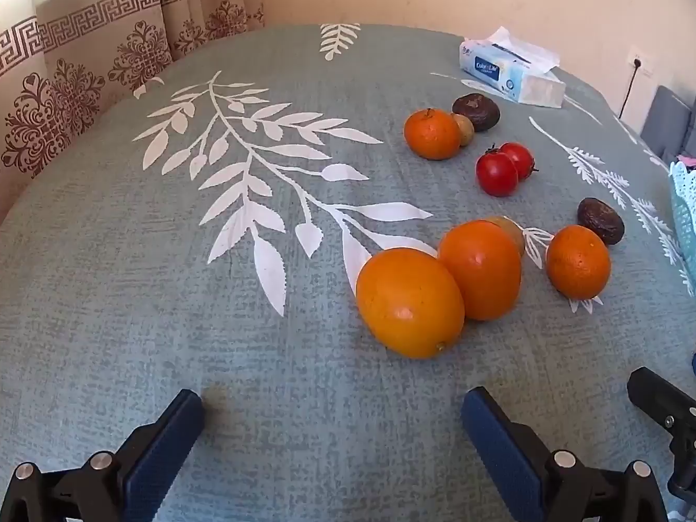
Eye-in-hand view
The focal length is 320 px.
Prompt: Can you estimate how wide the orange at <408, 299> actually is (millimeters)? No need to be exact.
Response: 35

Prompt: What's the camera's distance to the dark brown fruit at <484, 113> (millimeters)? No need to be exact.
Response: 211

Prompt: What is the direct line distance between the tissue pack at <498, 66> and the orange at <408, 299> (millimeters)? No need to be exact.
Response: 367

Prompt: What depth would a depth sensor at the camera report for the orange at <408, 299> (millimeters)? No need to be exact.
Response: 105

